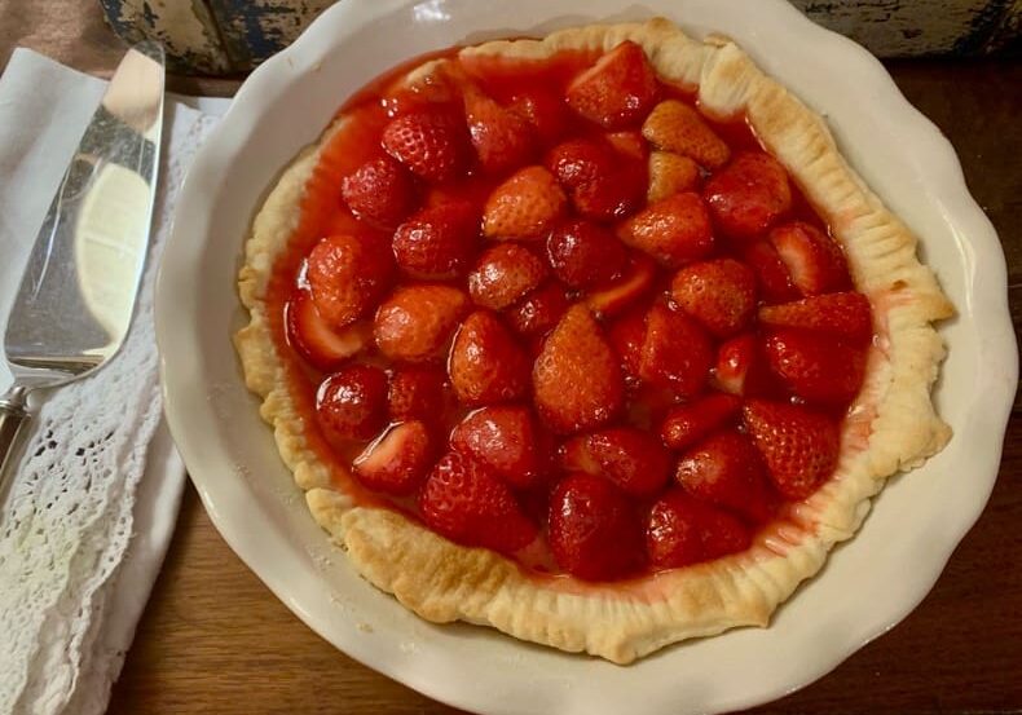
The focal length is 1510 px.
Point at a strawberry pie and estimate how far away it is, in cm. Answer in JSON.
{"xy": [587, 335], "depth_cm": 49.1}
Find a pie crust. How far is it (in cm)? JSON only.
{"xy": [690, 588], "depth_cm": 46.5}
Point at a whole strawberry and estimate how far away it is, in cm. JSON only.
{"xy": [474, 506], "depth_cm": 47.0}
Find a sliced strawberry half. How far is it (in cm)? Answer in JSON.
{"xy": [577, 375], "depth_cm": 48.3}
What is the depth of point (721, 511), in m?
0.481
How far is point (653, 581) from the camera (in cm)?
47.3
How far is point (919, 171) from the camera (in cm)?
51.3
